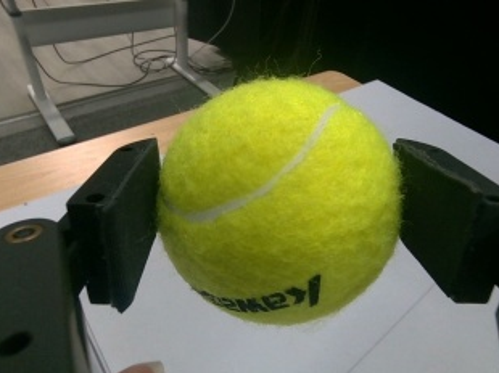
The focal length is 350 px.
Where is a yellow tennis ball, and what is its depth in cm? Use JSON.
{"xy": [279, 198], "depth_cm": 8.0}
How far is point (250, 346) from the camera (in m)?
0.262
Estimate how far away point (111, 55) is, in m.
2.130
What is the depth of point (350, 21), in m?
1.432
